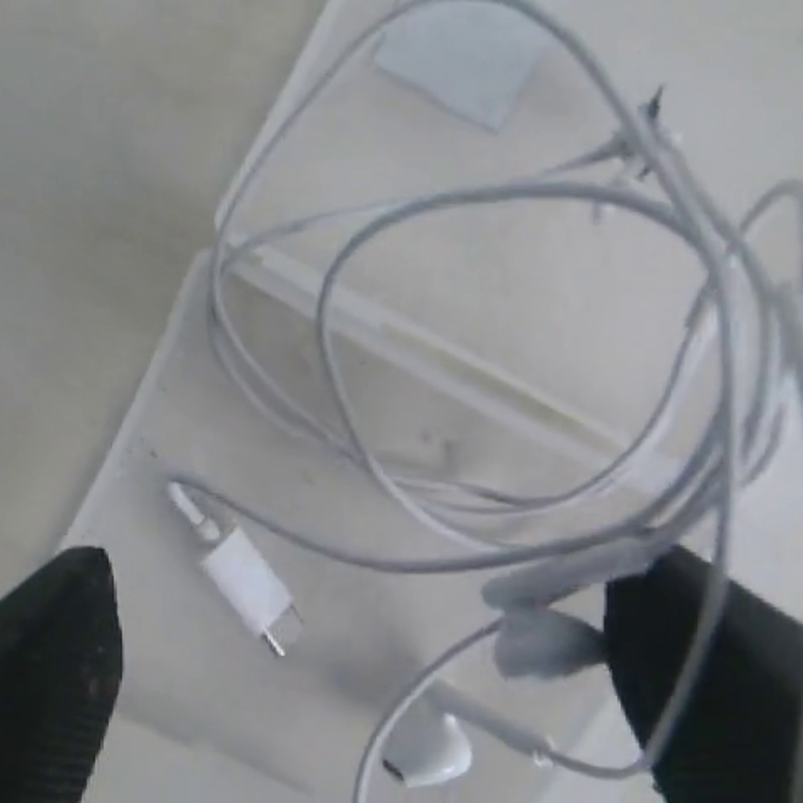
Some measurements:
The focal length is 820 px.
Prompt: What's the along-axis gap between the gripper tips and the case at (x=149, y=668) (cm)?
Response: 3.2 cm or so.

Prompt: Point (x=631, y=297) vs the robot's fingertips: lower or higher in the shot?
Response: Point (x=631, y=297) is higher in the shot.

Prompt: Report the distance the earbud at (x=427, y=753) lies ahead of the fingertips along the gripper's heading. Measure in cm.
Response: Close to 2.5 cm.

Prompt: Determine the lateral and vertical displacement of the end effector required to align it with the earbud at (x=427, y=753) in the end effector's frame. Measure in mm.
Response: Move the gripper 15 mm to the right and 54 mm down.

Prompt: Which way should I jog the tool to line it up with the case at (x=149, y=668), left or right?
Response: Left, judging by the image.

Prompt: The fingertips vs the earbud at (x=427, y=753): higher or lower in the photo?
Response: In the photo, the fingertips appear higher than the earbud at (x=427, y=753).

